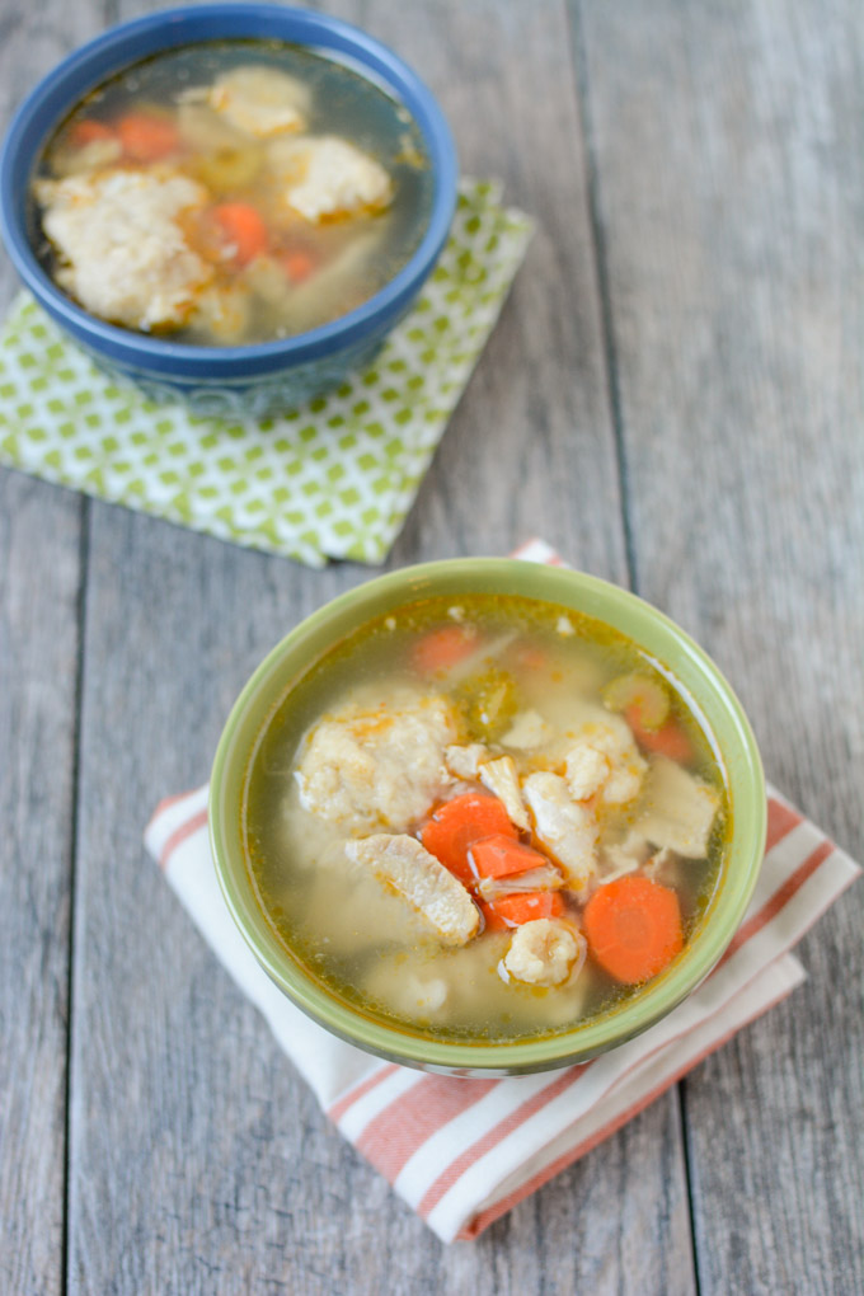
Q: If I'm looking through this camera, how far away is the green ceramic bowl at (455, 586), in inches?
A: 20.4 inches.
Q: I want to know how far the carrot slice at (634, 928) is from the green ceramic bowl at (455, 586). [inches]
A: 4.1 inches.
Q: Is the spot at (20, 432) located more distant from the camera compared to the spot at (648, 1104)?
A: Yes.
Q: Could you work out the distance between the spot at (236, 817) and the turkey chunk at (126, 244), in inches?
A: 7.6 inches.
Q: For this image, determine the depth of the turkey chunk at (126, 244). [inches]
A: 22.7 inches.
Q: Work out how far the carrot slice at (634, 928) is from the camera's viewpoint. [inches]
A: 18.8 inches.
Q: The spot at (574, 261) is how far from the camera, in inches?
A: 26.3 inches.
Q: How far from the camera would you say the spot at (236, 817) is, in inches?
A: 19.2 inches.
